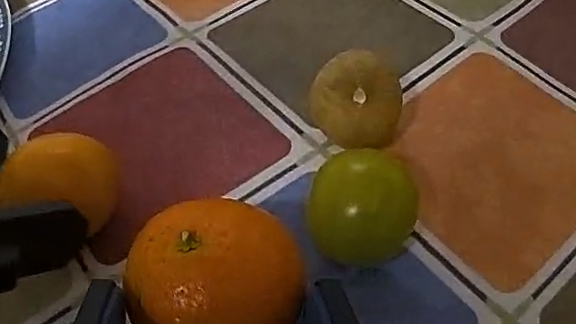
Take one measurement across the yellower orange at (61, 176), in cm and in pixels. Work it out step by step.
Physical size ~ 3.4 cm
Endpoints: (6, 159), (120, 195)
Size in pixels = sqrt((120 - 6)**2 + (195 - 159)**2) = 120 px
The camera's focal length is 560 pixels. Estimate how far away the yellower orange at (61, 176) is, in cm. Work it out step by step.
Depth = focal length * physical size / size in pixels = 560 * 3.4 / 120 = 15.9 cm
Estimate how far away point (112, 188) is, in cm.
15.3
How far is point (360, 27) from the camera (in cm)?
19.9
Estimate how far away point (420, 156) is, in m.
0.158
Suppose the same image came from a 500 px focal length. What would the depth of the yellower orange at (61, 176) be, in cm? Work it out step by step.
Depth = focal length * physical size / size in pixels = 500 * 3.4 / 120 = 14.2 cm
